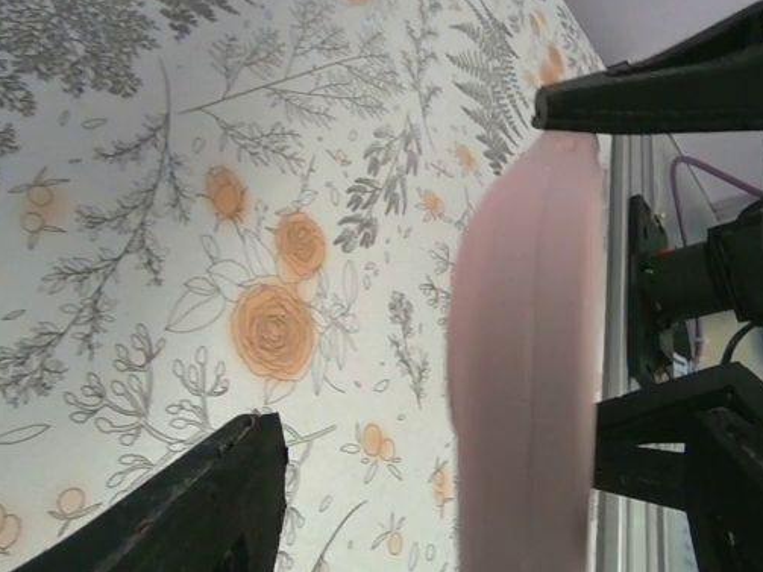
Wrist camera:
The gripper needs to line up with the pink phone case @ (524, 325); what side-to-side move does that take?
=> Roughly 0.003 m to the right.
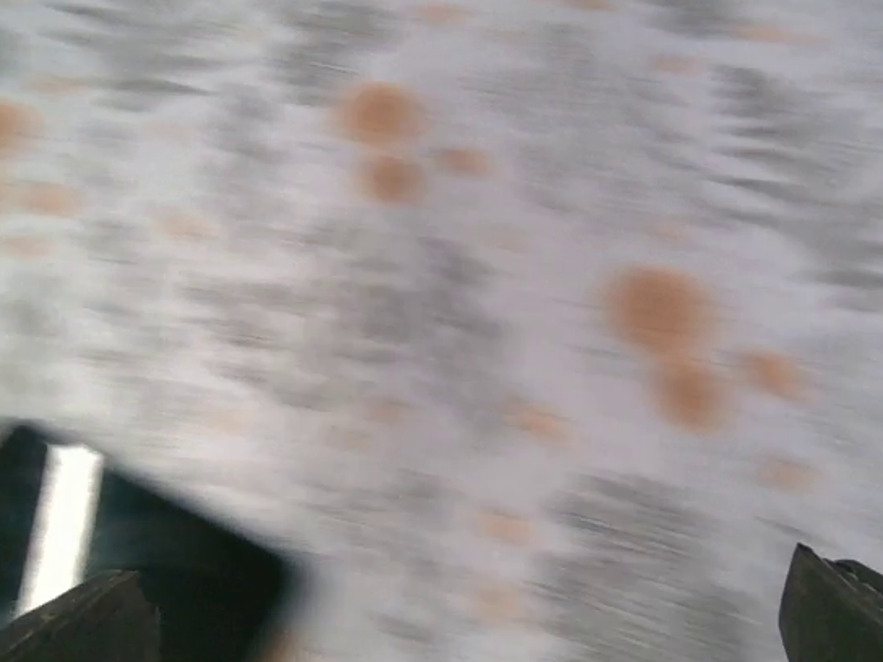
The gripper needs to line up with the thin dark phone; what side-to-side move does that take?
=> Roughly 0.098 m to the left.
